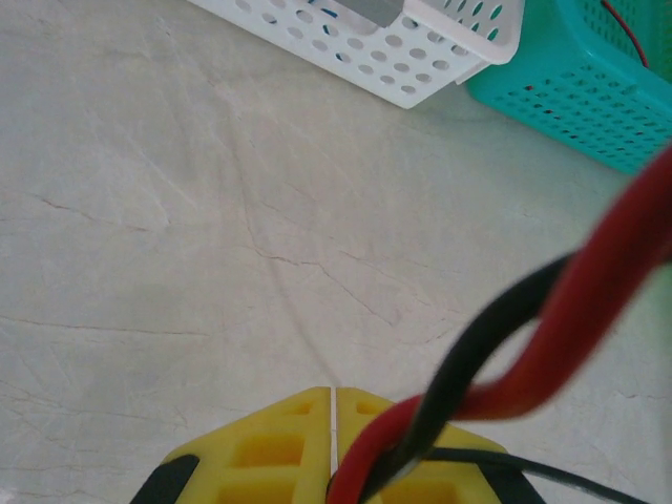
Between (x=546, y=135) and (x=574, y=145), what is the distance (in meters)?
0.022

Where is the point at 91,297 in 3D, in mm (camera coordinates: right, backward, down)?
(-110, -189, 20)

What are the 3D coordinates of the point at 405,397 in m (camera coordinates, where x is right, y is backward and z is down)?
(0.046, -0.247, 0.086)

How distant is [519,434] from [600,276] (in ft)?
0.947

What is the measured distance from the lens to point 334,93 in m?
0.252

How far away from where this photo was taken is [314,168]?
24.1 cm

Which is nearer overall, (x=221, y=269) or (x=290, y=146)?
(x=221, y=269)

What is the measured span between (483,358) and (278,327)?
18.1 centimetres

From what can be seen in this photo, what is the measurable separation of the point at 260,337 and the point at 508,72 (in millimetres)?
215

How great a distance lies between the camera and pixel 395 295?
0.252m

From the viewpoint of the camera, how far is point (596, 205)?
0.339 m

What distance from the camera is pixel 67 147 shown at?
0.192 metres

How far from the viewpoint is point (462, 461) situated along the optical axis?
6.1 centimetres

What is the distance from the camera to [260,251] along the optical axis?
0.731 feet

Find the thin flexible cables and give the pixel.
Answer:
(588, 284)

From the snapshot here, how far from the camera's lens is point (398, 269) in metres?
0.256

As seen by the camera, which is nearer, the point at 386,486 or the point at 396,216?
the point at 386,486
